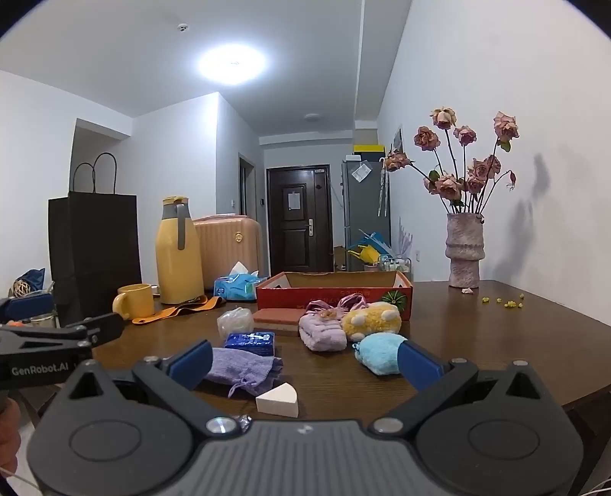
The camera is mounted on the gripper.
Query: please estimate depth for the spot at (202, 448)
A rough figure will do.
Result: 0.05 meters.
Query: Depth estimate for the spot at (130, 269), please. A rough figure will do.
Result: 0.67 meters.
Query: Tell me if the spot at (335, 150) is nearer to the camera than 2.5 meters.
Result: No.
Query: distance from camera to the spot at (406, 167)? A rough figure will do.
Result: 2.26 meters.
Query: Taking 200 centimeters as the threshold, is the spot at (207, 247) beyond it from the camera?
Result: No.
